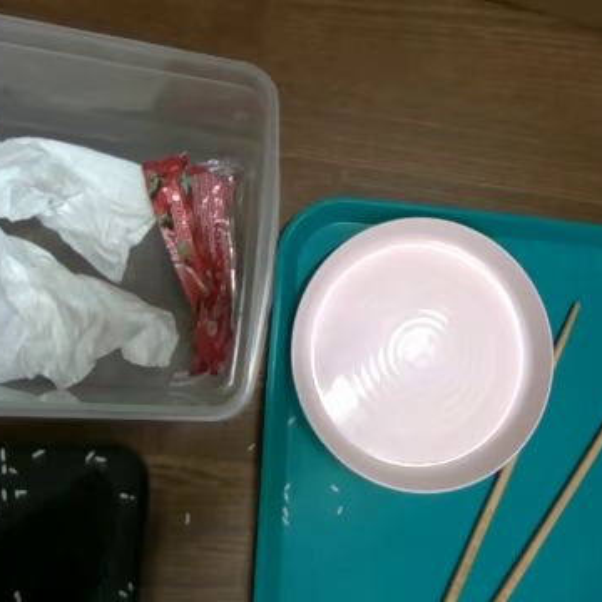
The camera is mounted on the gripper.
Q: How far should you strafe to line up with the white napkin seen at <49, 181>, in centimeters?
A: Roughly 19.5 cm left for the white napkin seen at <49, 181>.
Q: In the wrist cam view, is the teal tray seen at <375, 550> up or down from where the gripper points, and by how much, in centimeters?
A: Shift 23.5 cm down to line up.
